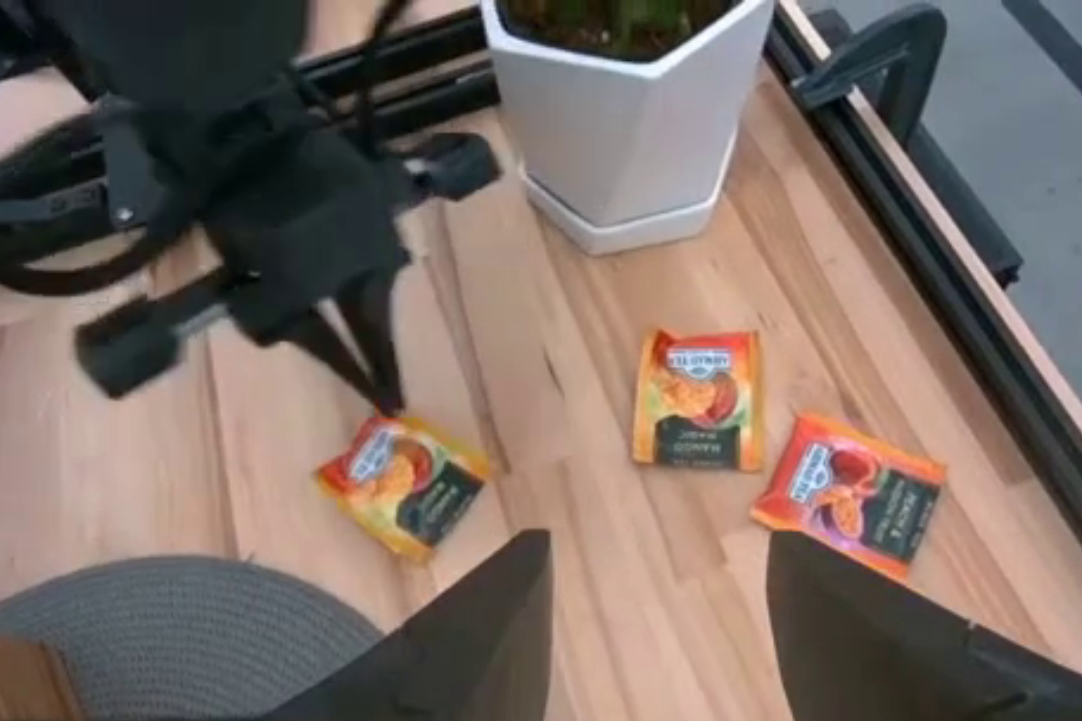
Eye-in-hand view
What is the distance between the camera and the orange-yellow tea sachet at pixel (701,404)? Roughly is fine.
Roughly 40 centimeters

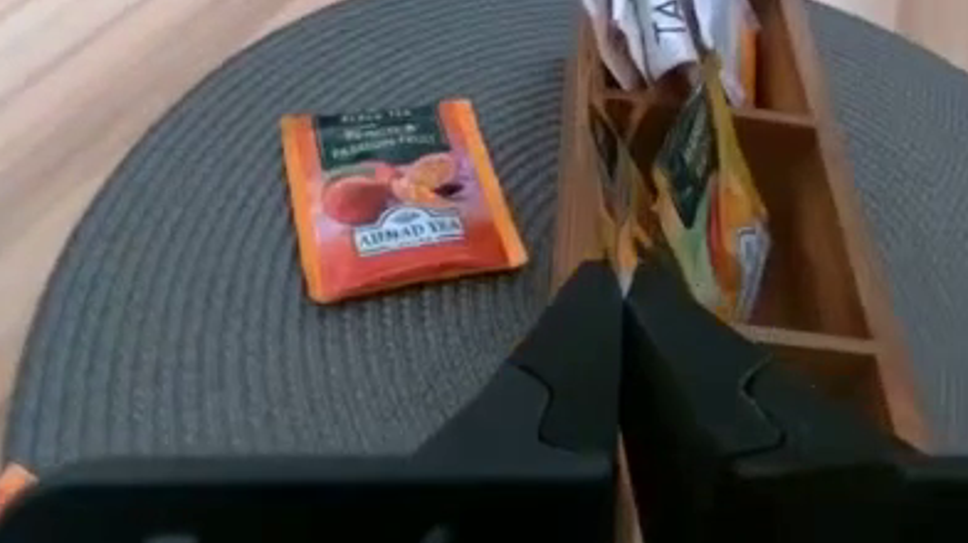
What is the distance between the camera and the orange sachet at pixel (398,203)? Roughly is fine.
Roughly 25 centimeters

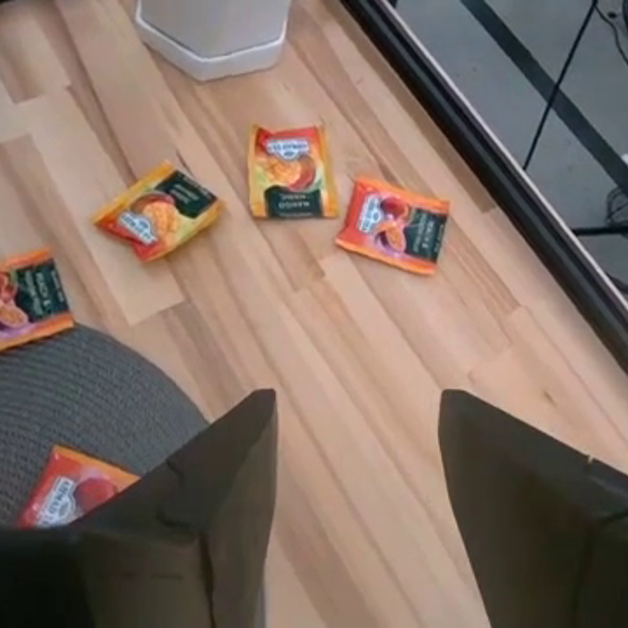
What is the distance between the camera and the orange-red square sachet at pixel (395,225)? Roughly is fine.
Roughly 43 centimeters

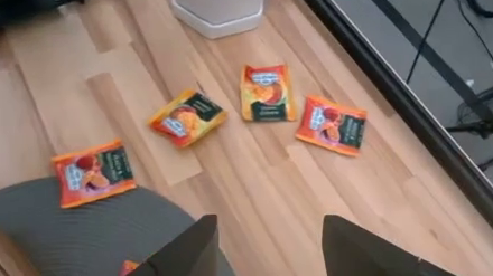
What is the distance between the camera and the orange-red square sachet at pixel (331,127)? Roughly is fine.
Roughly 43 centimeters

